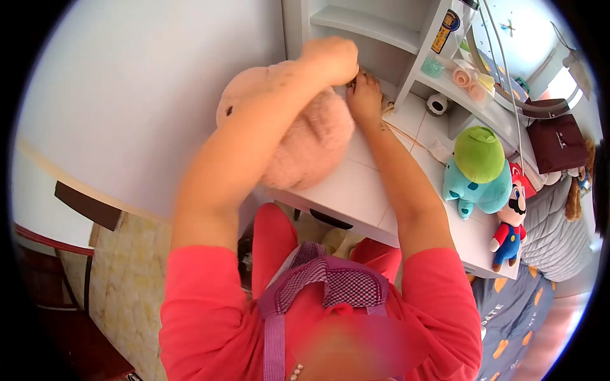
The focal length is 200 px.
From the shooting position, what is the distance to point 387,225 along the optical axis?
12.62 inches

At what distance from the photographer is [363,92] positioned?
0.354m

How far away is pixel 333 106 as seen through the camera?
237 millimetres

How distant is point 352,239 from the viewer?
0.989 metres

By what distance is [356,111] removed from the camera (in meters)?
0.359

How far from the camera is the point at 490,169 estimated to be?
21.4 cm

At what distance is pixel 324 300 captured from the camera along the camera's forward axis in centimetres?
25.2

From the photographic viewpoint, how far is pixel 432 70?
267 millimetres

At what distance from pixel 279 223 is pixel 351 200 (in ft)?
1.058

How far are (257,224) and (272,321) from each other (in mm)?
428

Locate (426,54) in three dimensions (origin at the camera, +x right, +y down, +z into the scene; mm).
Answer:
(204, -229, 233)

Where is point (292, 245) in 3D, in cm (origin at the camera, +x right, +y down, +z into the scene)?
(-4.9, 18.1, 58.3)

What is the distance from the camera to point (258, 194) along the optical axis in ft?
2.601

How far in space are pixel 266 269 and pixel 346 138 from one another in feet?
1.371

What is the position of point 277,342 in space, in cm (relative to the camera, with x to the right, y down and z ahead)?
(-3.3, 16.6, 15.8)
